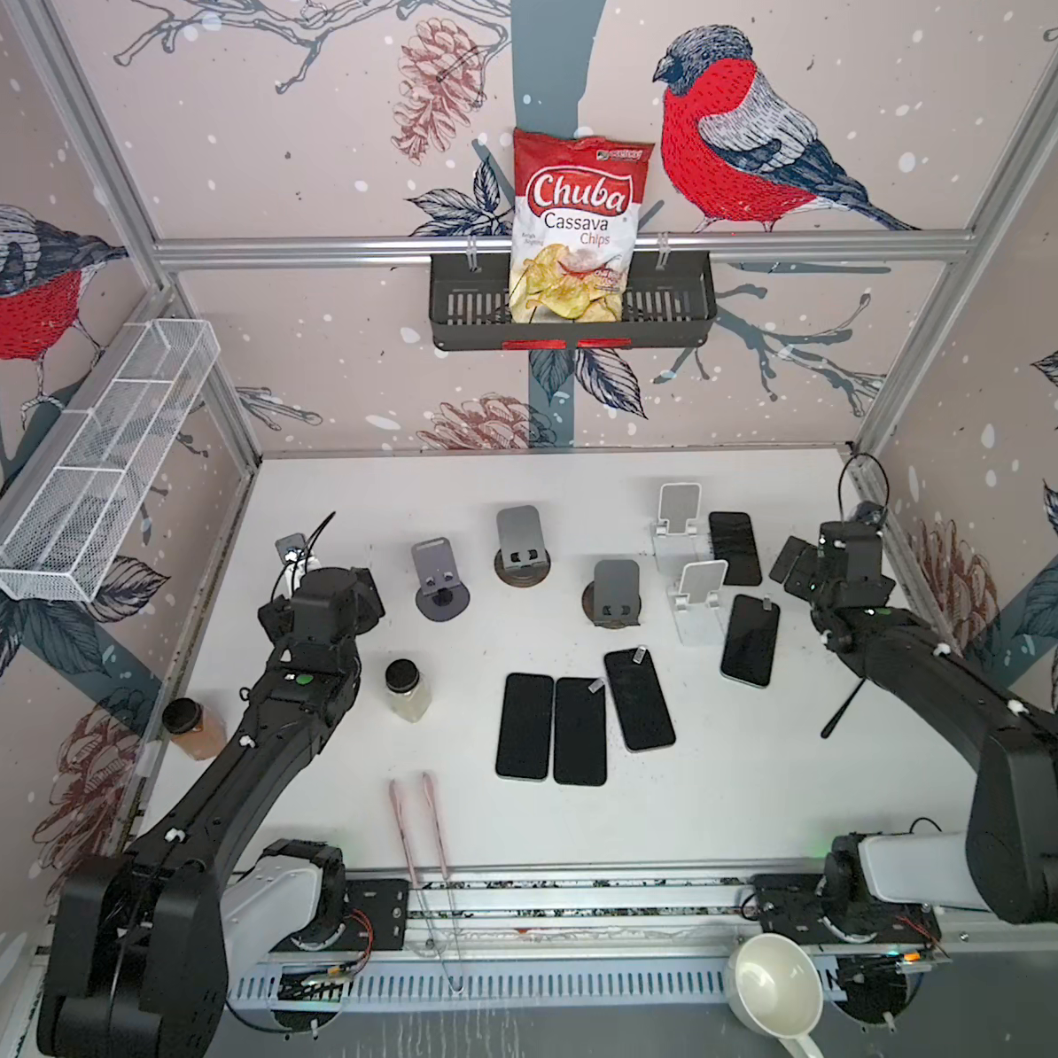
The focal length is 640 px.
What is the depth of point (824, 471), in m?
1.215
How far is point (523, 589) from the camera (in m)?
1.022
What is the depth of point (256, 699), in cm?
59.2
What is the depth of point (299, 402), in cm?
119.8
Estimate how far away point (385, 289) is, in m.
1.020
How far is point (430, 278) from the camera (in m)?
0.907
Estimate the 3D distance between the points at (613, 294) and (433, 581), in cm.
49.4
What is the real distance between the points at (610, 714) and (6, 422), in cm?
81.3
